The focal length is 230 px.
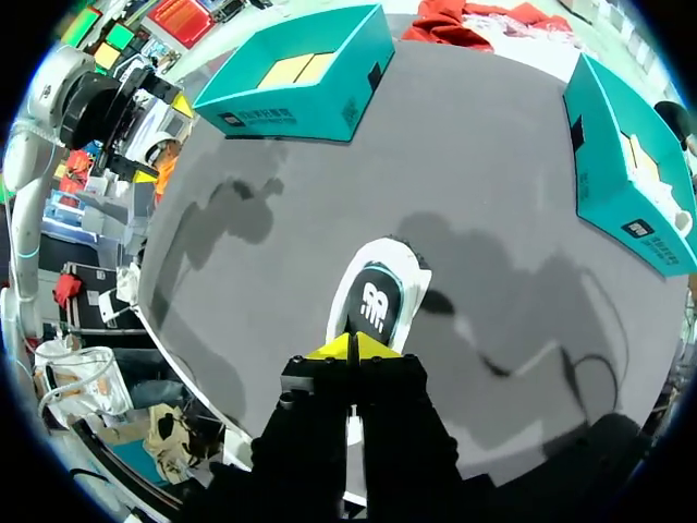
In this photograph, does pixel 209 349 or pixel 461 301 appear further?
pixel 209 349

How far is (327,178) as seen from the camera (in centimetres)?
36.5

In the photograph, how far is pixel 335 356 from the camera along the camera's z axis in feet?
0.289

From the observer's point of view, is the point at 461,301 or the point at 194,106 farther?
the point at 194,106

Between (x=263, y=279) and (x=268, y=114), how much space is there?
0.290 m

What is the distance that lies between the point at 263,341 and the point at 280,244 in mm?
170

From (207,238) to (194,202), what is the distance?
0.136m

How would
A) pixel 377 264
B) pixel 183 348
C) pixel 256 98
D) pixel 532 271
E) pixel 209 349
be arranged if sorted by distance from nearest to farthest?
pixel 377 264 → pixel 532 271 → pixel 256 98 → pixel 209 349 → pixel 183 348

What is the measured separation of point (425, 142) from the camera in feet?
1.060

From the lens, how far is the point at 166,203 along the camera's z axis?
21.61 inches

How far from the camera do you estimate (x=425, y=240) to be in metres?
0.301

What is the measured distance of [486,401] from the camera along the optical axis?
0.234m

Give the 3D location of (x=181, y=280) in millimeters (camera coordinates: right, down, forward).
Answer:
(-421, 72, 456)

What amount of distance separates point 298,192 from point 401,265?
0.244 metres

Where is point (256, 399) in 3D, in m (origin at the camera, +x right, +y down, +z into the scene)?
(-0.178, 0.278, 0.343)

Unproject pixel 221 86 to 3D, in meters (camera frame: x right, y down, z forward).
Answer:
(-0.319, -0.405, 0.393)

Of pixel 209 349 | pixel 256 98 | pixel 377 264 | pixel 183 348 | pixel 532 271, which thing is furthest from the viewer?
pixel 183 348

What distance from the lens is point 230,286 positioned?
1.296 ft

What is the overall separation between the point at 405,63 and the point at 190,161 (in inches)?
25.22

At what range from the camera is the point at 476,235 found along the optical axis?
280 mm

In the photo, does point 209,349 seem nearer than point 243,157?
Yes

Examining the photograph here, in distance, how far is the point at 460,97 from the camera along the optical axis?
315 mm

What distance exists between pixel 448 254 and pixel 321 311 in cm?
19.6
